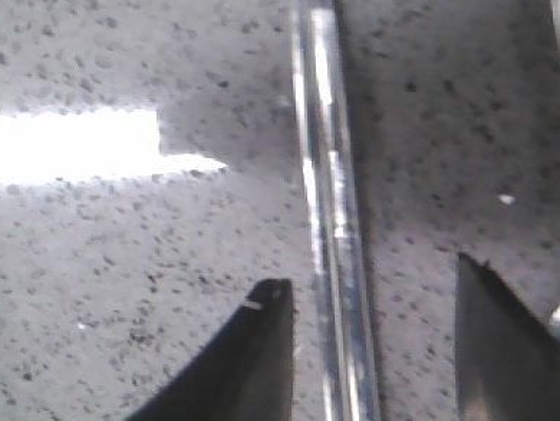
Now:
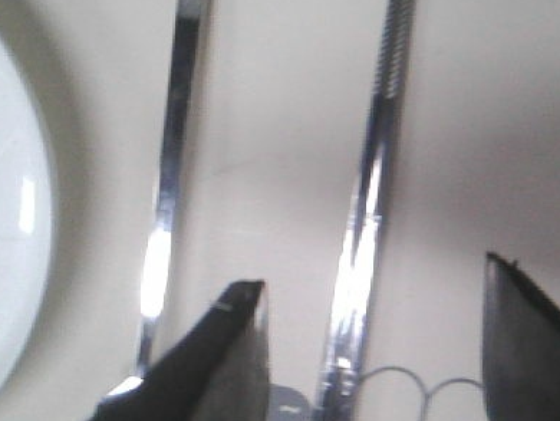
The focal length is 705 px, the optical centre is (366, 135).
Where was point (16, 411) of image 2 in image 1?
out of view
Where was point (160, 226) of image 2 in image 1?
out of view
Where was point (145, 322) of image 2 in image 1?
out of view
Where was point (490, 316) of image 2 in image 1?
on the gripper
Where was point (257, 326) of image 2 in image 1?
on the gripper
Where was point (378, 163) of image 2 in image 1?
out of view
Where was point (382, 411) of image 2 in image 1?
out of view
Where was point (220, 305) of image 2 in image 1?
on the gripper
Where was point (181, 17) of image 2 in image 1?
out of view
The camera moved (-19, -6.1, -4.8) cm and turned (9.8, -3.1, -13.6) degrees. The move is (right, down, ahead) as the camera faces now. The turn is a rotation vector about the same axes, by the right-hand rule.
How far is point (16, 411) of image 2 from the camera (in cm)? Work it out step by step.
Same point in image 1: out of view, so can't triangulate
Depth ≈ 22.7 cm
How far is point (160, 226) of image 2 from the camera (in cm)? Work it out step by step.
Same point in image 1: out of view, so can't triangulate
Depth ≈ 22.0 cm
